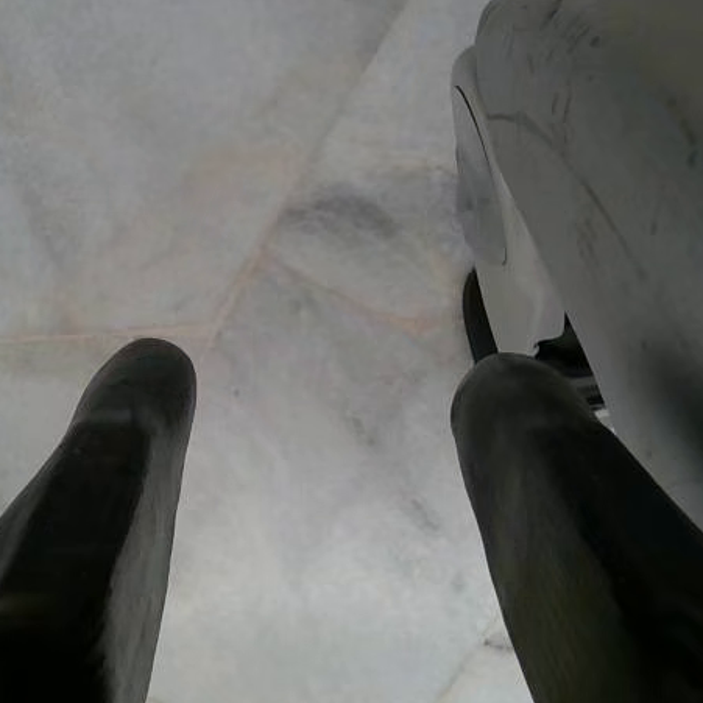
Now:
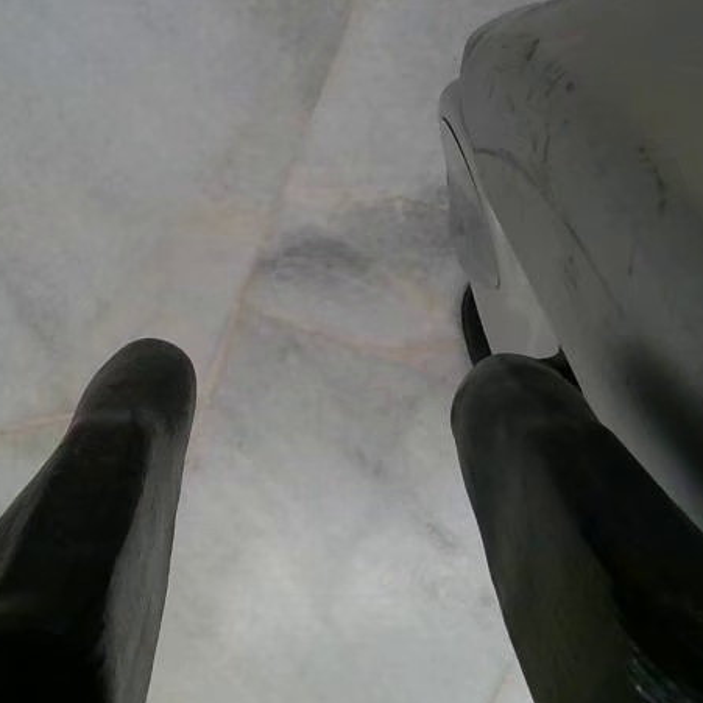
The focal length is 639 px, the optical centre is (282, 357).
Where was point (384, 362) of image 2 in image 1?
[396, 331]
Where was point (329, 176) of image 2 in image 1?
[372, 134]
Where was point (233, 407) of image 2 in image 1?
[236, 353]
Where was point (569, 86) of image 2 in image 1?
moved
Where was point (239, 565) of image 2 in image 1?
[215, 515]
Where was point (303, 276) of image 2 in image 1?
[329, 231]
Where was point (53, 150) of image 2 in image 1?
[96, 61]
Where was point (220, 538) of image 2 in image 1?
[201, 485]
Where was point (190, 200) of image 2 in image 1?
[228, 135]
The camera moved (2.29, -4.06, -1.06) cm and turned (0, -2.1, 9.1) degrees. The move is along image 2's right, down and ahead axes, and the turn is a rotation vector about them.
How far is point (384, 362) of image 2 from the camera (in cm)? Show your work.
Match in image 1: (396, 331)
Lens distortion: small
With the camera's turn undone = (396, 331) rotated by (0, 2.1, -9.1) degrees = (415, 311)
Parallax in y = 311 − 362 = -51 px
Pixels from centre = 311 − 357 = -46 px
Depth = (focal length × move down − pixels from centre × move ahead) / parallax = (639 × (-4.06) − (-46) × (-1.06)) / (-51) = (-2594.34 − 48.76) / (-51) = -2643.1 / (-51) = 51.8 cm
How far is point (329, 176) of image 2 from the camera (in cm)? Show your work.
Match in image 1: (372, 134)
Lens distortion: small
With the camera's turn undone = (372, 134) rotated by (0, 2.1, -9.1) degrees = (359, 120)
Parallax in y = 120 − 176 = -56 px
Pixels from centre = 120 − 357 = -237 px
Depth = (focal length × move down − pixels from centre × move ahead) / parallax = (639 × (-4.06) − (-237) × (-1.06)) / (-56) = (-2594.34 − 251.22) / (-56) = -2845.56 / (-56) = 50.8 cm
